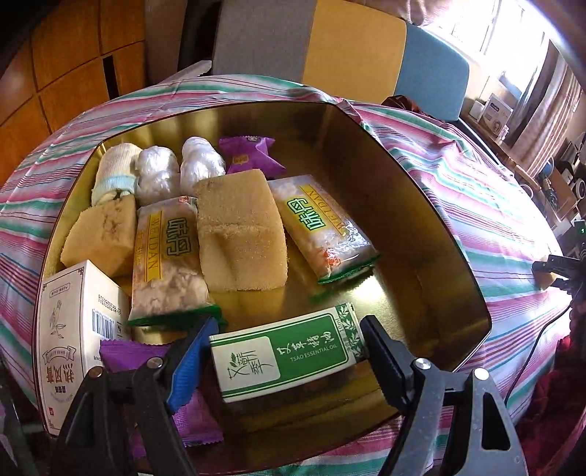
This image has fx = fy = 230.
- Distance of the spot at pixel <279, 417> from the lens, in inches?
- 4.2 inches, roughly.
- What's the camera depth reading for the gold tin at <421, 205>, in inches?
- Estimated at 5.8 inches.
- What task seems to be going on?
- A gripper is picking up or placing a green and white box in a gold container of assorted items.
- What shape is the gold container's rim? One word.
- Oval
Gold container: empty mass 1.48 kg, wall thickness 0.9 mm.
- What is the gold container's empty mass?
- 1.48 kg
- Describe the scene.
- A gold container holding clear-wrapped packets, tan blocks, purple packages and small boxes sits on a striped pink, green and white cloth. Black gripper jaws reach in around a green and white box. Padded grey, yellow and blue panels and a window are in the background, and another gripper is at the right edge.
